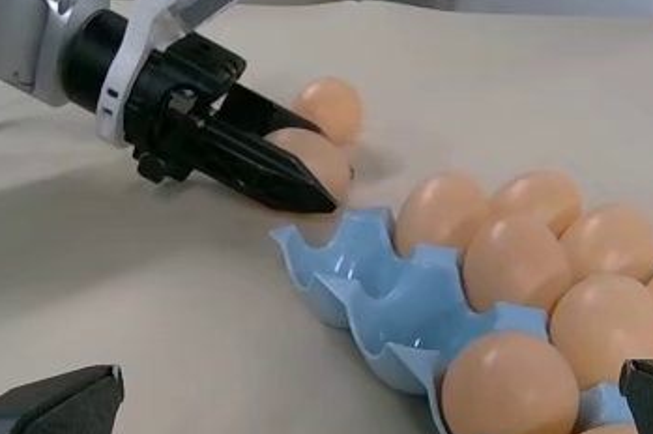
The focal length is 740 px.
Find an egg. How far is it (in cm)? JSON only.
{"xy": [509, 390], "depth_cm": 21.4}
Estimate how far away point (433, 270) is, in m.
0.273
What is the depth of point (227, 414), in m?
0.254
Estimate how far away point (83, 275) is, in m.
0.309
